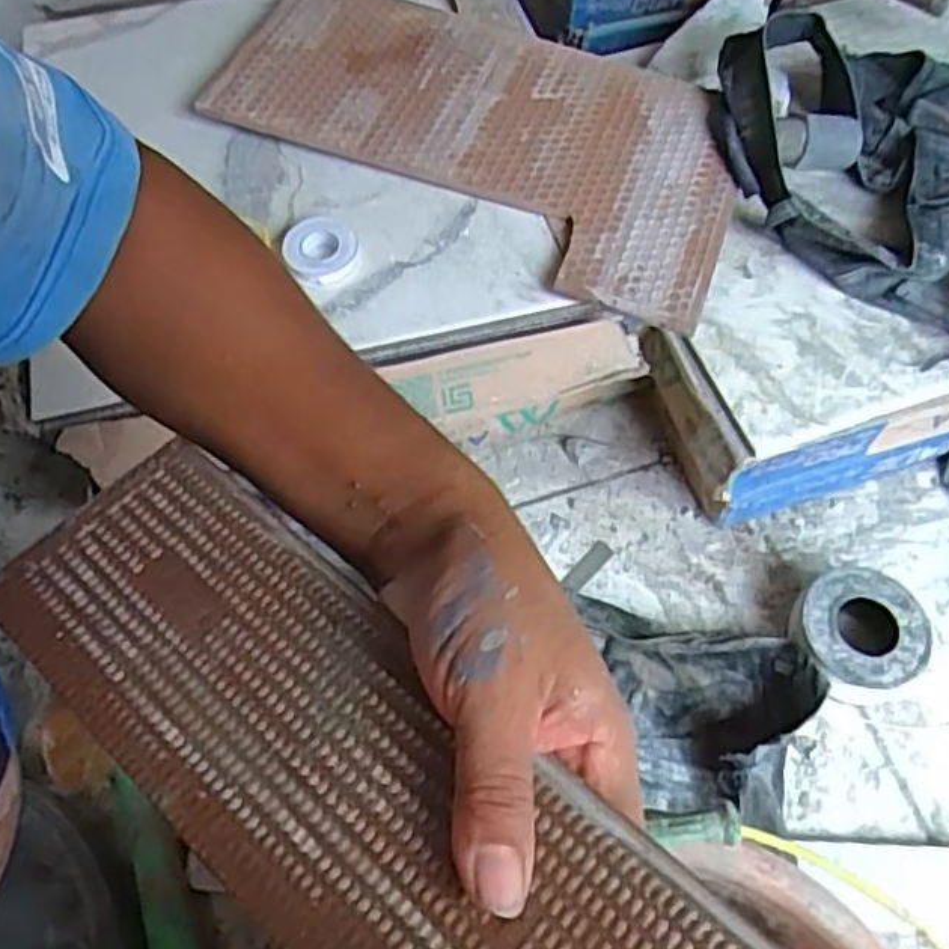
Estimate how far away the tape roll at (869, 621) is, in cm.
62.1
